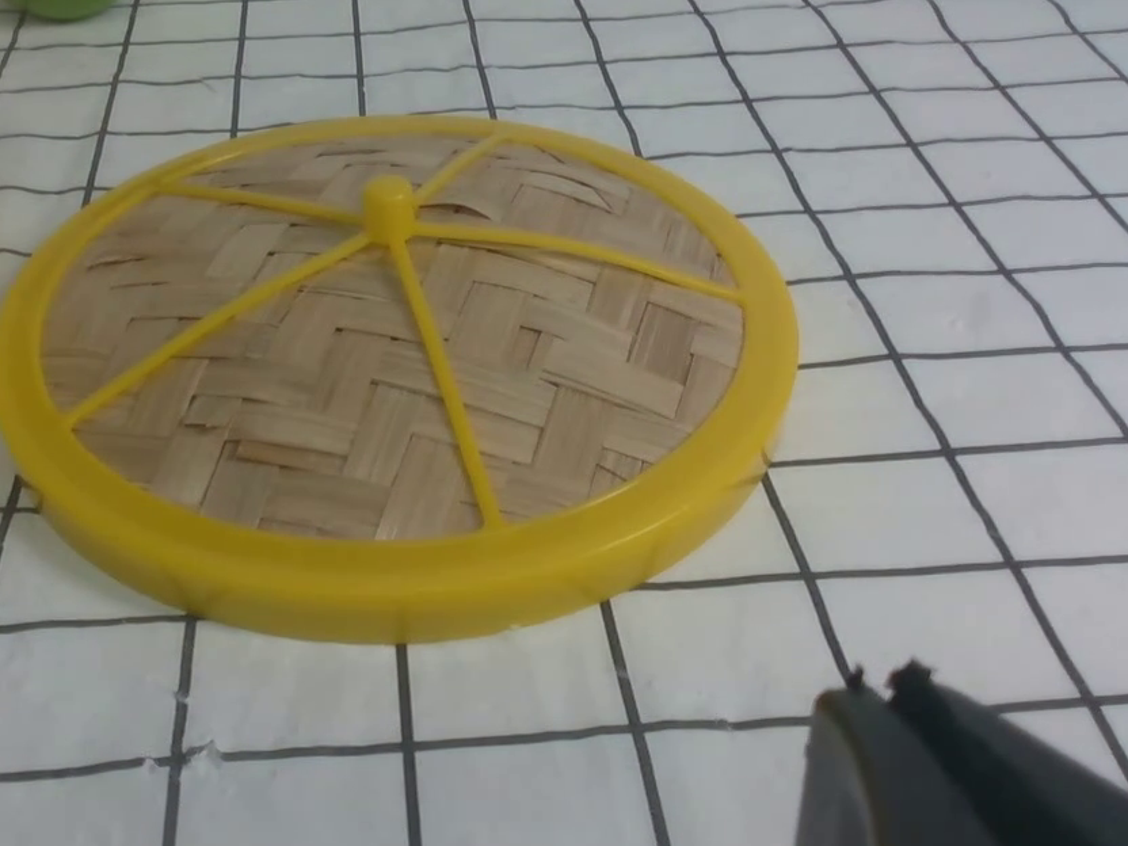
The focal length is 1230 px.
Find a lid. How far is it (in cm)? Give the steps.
Location: (395, 326)
Endpoints: (35, 310), (794, 361)
Span in pixels = √((794 − 35)² + (361 − 310)²) = 761 px
Actual span ≈ 20.8 cm
Depth = focal length × actual span / span in pixels = 1230 × 20.8 / 761 = 33.6 cm
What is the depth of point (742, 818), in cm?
24.5
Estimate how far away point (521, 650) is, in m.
0.278
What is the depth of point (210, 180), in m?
0.392
